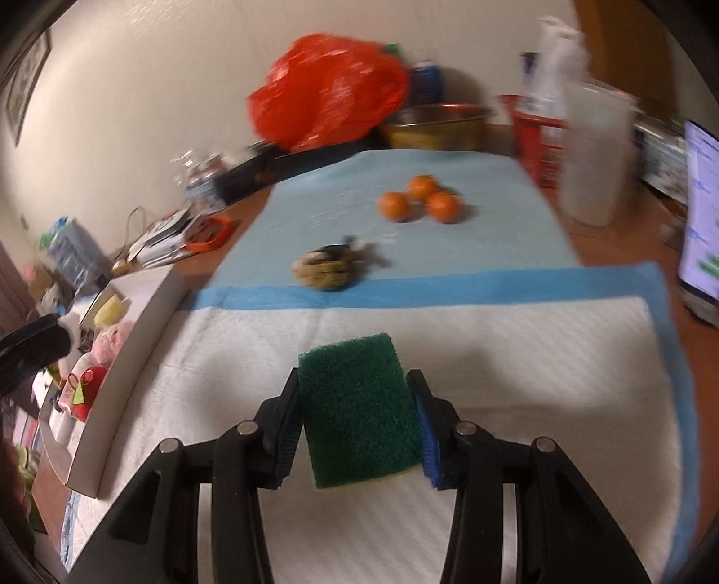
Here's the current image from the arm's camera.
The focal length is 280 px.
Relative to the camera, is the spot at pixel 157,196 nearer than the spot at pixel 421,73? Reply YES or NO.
NO
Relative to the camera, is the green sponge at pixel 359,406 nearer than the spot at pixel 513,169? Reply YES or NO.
YES
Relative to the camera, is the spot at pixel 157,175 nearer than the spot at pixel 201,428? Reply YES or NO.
NO
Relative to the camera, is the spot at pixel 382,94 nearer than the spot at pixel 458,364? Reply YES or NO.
NO
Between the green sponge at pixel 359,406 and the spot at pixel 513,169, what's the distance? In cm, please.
37.9 cm
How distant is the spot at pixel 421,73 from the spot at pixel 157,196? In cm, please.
97.9 cm
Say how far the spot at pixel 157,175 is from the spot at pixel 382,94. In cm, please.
87.7 cm
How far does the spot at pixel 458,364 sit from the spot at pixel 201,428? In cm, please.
19.0 cm
